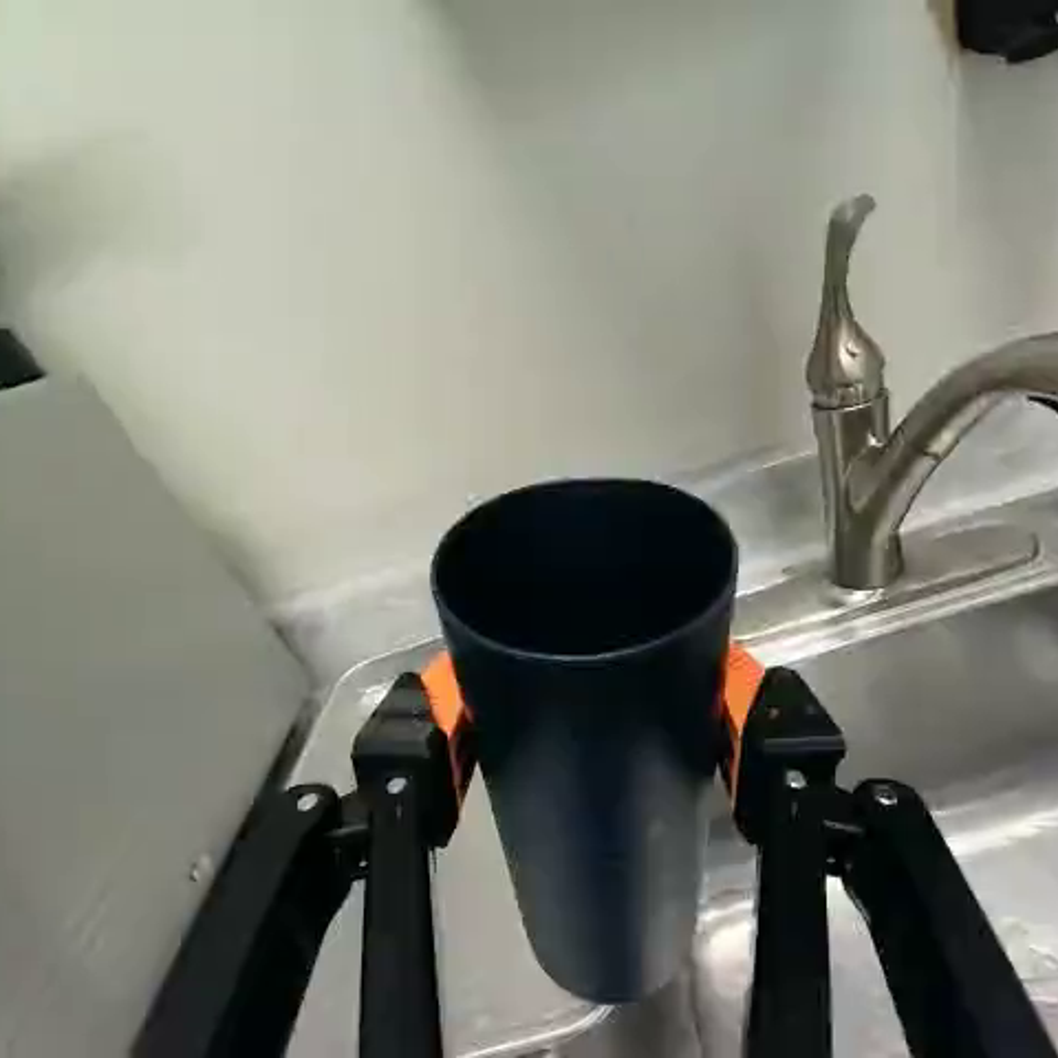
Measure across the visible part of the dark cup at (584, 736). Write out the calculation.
True size ~ 17.0 cm
Edges: (584, 481), (584, 997)
Size in the image = 997 - 481 = 516 px
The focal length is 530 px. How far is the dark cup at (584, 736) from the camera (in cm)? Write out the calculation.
Depth = focal length * true size / size in the image = 530 * 17.0 / 516 = 17.5 cm
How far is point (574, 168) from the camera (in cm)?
36.8
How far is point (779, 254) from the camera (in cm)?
40.5
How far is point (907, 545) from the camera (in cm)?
44.3
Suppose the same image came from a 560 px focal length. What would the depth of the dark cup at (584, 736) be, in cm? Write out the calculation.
Depth = focal length * true size / size in the image = 560 * 17.0 / 516 = 18.4 cm
